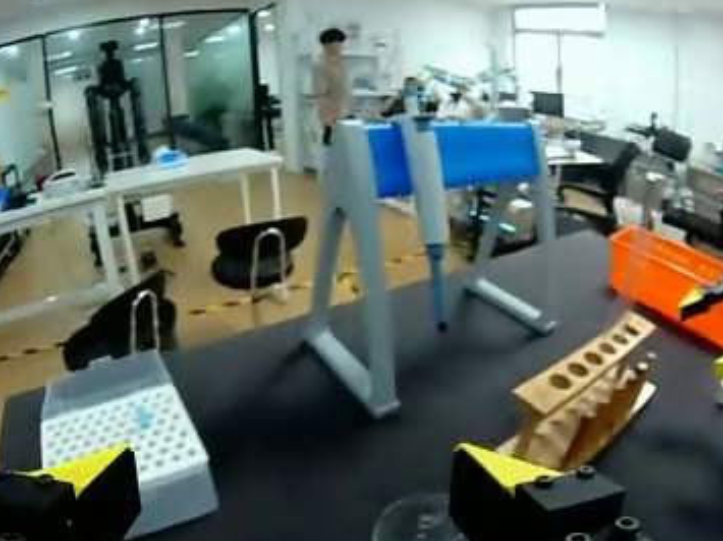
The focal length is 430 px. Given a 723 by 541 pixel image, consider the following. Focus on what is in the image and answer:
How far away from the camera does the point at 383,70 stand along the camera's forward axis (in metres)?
4.89

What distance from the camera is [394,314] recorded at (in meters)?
0.60

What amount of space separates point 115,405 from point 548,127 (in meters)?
6.05

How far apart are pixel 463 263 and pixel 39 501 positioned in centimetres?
272.1

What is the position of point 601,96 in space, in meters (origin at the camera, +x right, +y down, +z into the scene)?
(3.269, -2.304, 4.790)

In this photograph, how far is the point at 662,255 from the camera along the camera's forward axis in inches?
27.28

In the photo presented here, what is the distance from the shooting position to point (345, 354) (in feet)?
1.60

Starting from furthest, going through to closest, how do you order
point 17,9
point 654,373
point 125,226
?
point 17,9 > point 125,226 > point 654,373

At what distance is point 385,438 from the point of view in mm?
388

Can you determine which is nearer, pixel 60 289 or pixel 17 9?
pixel 60 289

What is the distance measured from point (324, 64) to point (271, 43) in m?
2.54

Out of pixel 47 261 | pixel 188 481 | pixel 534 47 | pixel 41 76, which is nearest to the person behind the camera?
pixel 188 481

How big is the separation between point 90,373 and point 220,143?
231.20 inches

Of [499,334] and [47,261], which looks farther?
[47,261]

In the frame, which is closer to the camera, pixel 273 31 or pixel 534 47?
pixel 273 31

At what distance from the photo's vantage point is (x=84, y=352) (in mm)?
1103

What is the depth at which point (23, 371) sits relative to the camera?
149.2 centimetres

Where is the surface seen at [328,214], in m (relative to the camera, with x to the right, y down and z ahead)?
(-0.031, -0.054, 0.418)

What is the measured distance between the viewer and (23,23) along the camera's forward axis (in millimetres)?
3544

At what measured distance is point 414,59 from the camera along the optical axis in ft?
16.73

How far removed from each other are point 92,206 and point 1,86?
15.209 ft

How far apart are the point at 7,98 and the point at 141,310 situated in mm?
5275

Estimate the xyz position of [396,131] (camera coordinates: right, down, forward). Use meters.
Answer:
(0.035, -0.128, 0.386)
